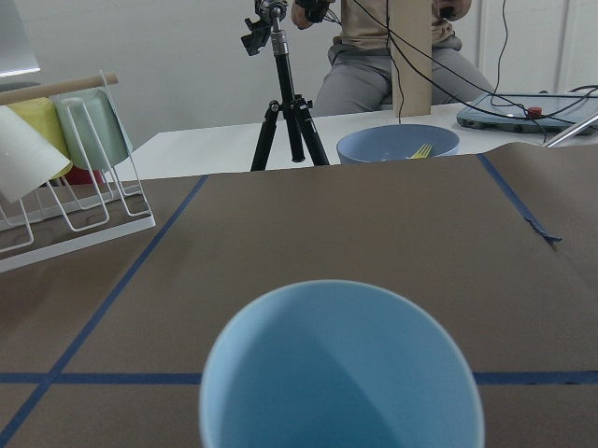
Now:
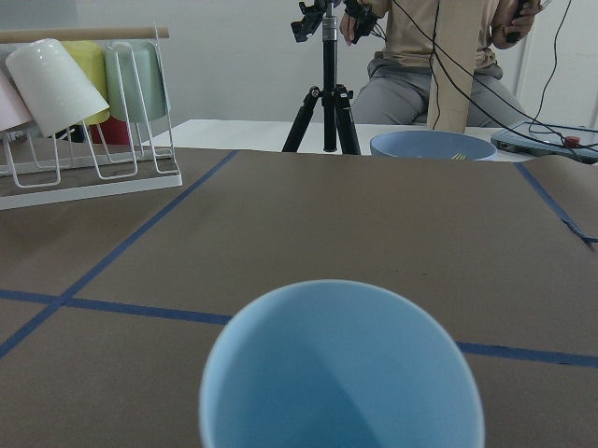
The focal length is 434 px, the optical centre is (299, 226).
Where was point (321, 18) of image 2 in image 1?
[269, 32]
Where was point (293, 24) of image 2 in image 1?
[243, 38]
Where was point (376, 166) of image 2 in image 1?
[345, 176]
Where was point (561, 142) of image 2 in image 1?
[524, 114]
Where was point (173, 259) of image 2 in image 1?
[155, 314]
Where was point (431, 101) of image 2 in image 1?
[394, 85]
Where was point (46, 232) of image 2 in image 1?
[26, 301]
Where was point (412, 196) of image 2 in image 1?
[380, 207]
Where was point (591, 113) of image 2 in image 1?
[555, 68]
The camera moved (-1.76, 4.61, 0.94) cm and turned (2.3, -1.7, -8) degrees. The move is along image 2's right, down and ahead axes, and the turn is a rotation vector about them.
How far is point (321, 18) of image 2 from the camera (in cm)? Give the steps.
Same point in image 1: (269, 32)
Lens distortion: small
Corrected for the turn = (269, 32) rotated by (-2.3, 1.7, 8) degrees = (308, 51)
Shift in y = 51 - 18 = 33 px
Pixels from centre = 51 - 226 = -175 px
Depth = (focal length · move down - pixels from centre · move ahead) / shift = (434 · 4.61 - (-175) · 0.94) / 33 = (2000.74 - (-164.5)) / 33 = 2165.24 / 33 = 65.6 cm
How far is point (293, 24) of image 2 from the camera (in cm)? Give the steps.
Same point in image 1: (243, 38)
Lens distortion: small
Corrected for the turn = (243, 38) rotated by (-2.3, 1.7, 8) degrees = (282, 54)
Shift in y = 54 - 24 = 30 px
Pixels from centre = 54 - 226 = -172 px
Depth = (focal length · move down - pixels from centre · move ahead) / shift = (434 · 4.61 - (-172) · 0.94) / 30 = (2000.74 - (-161.68)) / 30 = 2162.42 / 30 = 72.1 cm
